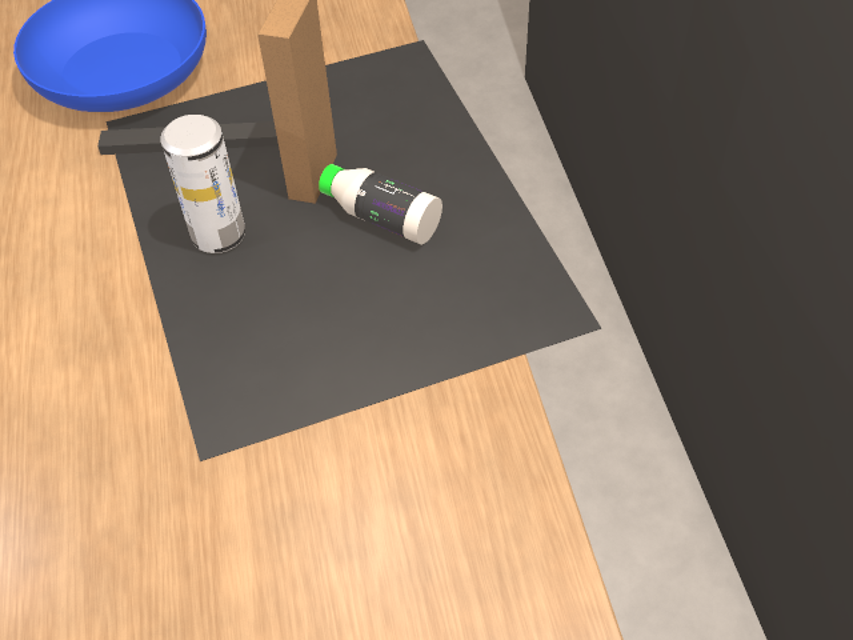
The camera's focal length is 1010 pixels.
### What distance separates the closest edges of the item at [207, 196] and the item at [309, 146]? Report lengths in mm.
54 millimetres

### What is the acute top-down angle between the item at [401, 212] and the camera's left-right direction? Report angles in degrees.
31°

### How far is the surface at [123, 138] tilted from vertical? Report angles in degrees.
89°

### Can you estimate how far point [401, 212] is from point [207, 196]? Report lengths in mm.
178 millimetres

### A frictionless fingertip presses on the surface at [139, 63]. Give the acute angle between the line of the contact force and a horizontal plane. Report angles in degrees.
90°

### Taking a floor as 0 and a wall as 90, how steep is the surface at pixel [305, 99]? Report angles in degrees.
89°

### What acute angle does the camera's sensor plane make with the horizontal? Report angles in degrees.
38°

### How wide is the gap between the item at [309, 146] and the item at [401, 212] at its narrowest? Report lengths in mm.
6 millimetres

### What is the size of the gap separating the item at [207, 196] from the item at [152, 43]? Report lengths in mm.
160 millimetres

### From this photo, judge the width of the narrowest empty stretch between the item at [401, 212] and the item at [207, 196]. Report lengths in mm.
79 millimetres

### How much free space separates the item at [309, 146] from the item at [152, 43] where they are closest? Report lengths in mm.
158 millimetres

